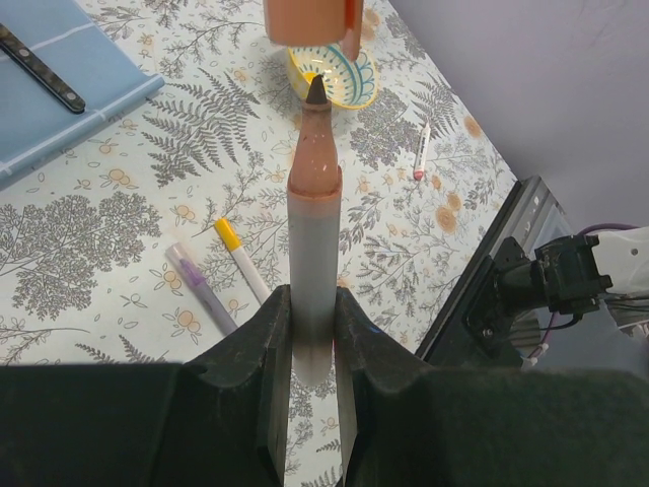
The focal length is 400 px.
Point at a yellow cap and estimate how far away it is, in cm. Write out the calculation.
Location: (224, 228)
Edge pixels: (218, 219), (236, 249)
Size in the image = √((236 - 218)² + (249 - 219)²) = 35 px
Real size ≈ 3.1 cm
Distance from the camera = focal length × real size / size in the image = 400 × 3.1 / 35 = 35.4 cm
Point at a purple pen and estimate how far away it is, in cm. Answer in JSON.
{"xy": [195, 279], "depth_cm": 32.6}
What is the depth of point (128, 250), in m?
0.315
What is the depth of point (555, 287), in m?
0.458
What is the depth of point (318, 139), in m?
0.094
